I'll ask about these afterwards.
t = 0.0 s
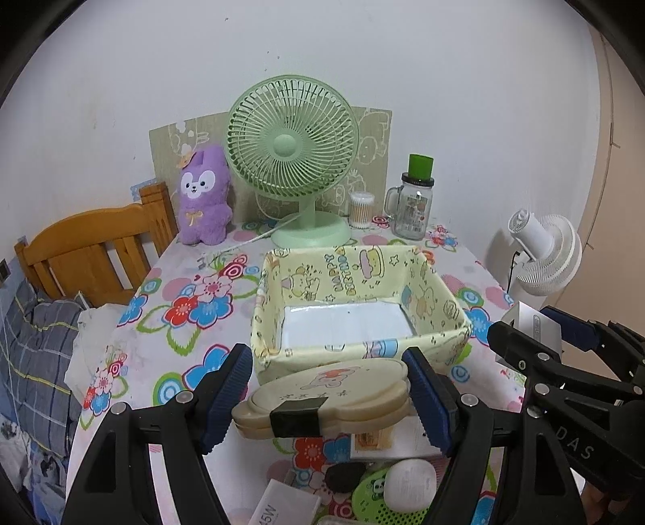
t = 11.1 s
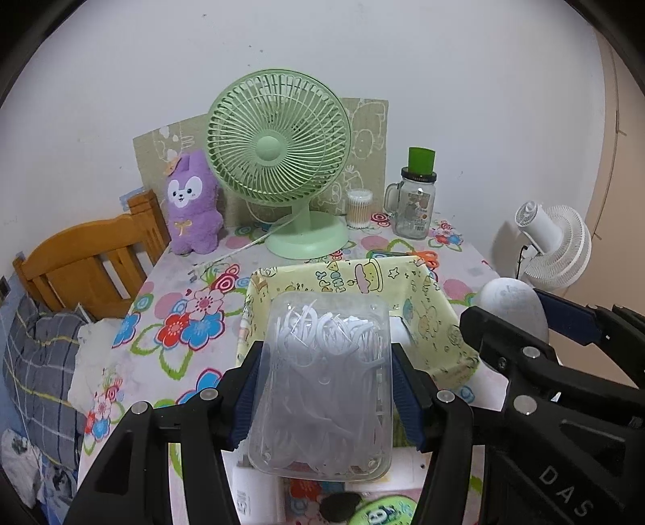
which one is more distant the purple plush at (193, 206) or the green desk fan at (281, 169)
the purple plush

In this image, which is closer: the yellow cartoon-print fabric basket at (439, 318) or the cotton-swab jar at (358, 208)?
the yellow cartoon-print fabric basket

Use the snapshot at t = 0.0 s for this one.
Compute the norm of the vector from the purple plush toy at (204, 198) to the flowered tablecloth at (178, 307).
24.5 cm

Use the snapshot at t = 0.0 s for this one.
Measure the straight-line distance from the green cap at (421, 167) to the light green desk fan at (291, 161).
27.1 cm

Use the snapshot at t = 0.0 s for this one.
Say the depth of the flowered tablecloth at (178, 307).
35.1 cm

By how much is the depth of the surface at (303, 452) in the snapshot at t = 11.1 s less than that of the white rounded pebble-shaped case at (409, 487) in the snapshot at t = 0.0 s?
6.2 cm

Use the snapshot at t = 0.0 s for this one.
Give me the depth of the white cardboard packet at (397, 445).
18.4 cm

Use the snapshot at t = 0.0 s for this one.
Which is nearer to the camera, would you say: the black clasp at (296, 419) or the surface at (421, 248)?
the black clasp at (296, 419)

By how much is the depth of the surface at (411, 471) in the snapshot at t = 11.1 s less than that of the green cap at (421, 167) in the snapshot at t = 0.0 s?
27.4 cm

